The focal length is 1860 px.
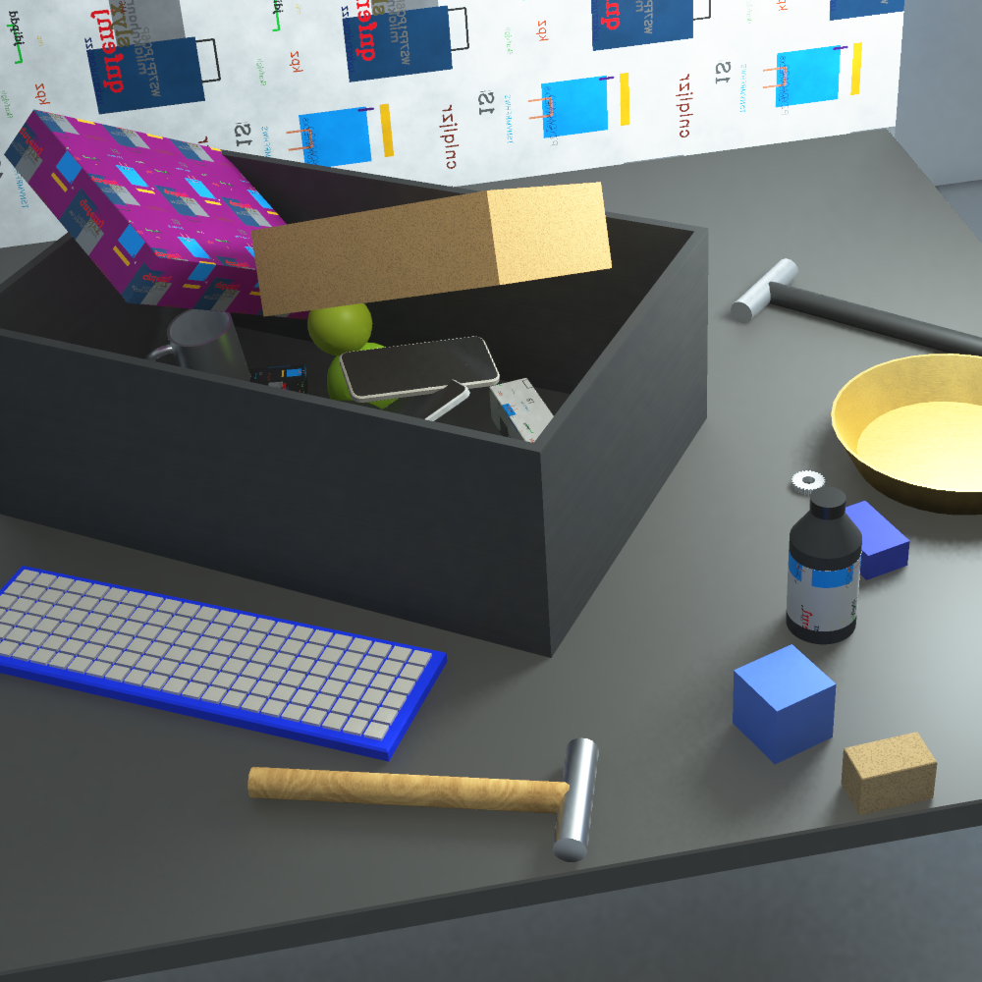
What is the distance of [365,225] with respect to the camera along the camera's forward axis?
1671mm

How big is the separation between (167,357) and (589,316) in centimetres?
48.5

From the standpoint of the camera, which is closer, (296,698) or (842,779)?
(842,779)

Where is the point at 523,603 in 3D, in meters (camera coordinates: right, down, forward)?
(0.028, 0.097, 1.609)

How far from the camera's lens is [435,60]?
7.466 feet

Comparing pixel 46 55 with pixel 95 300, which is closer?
pixel 95 300

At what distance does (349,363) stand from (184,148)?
306mm

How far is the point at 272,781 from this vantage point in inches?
58.96

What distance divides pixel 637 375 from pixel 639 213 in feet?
2.124

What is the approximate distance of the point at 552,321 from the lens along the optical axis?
1.922m

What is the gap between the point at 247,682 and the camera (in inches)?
63.18

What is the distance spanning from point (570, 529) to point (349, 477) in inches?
7.73

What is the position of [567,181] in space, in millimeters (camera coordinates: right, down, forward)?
(97, -394, 2372)

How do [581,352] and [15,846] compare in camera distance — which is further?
[581,352]

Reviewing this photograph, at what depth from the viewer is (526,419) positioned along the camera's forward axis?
1859mm

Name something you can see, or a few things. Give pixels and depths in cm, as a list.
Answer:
- gear (807, 477): 181.7 cm
- box (889, 773): 144.0 cm

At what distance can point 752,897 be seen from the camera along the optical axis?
2213mm

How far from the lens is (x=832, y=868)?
7.354 feet
